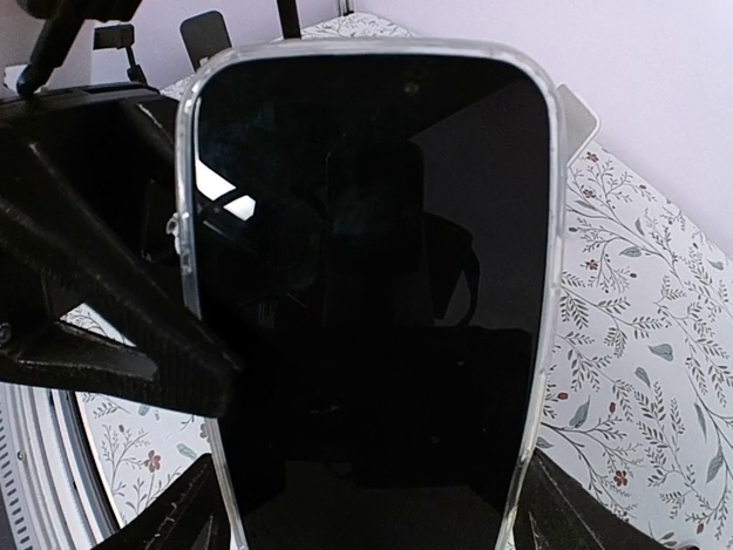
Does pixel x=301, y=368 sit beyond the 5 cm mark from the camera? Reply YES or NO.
YES
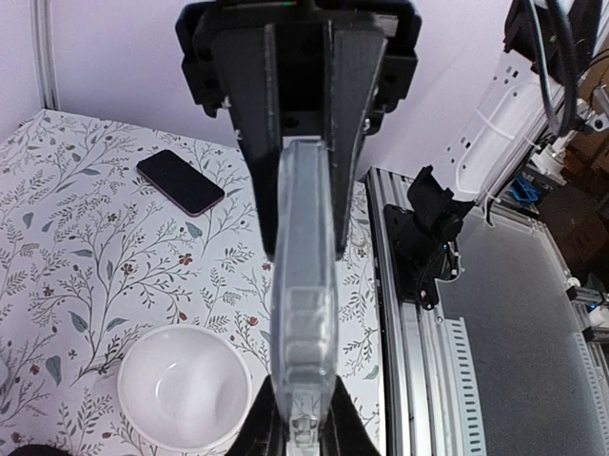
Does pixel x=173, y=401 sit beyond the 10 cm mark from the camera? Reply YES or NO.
YES
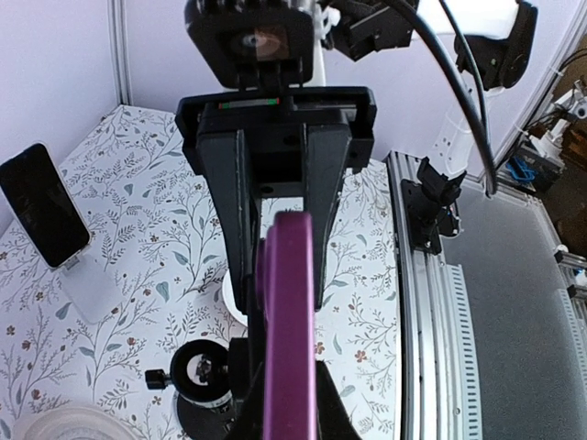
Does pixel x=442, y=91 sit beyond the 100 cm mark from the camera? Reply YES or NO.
NO
